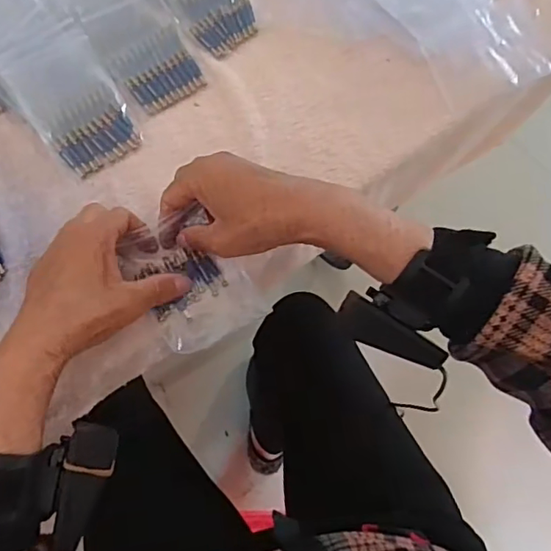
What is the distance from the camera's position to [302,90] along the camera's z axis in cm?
46.6

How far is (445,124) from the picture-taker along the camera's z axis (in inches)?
18.45

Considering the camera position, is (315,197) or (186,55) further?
(186,55)

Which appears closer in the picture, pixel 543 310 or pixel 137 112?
pixel 543 310

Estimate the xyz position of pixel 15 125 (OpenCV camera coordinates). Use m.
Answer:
(-0.231, -0.133, 0.436)

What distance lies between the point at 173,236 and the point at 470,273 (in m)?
0.208

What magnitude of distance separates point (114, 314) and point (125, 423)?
1.186ft

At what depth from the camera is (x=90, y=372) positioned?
0.373 metres

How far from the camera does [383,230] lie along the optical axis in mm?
322

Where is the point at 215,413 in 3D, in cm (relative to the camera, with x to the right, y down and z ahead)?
(-12.5, 27.6, 107.3)

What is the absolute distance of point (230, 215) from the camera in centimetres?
33.8

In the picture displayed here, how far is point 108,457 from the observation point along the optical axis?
1.058 feet

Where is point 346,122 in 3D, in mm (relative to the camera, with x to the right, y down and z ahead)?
(61, -135, 457)

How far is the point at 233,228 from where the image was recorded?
13.32 inches

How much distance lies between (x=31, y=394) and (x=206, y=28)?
1.181 feet

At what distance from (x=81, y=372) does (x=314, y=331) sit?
1.106ft

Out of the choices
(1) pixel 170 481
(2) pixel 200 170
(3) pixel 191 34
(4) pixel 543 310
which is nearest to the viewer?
(4) pixel 543 310

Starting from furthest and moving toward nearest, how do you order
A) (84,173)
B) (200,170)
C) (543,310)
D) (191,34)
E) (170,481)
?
1. (170,481)
2. (191,34)
3. (84,173)
4. (200,170)
5. (543,310)

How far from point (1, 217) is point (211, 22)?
262mm

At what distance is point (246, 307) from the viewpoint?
0.393 m

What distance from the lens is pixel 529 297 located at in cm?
30.6

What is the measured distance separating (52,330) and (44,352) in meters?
0.014

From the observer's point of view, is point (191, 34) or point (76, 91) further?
point (191, 34)
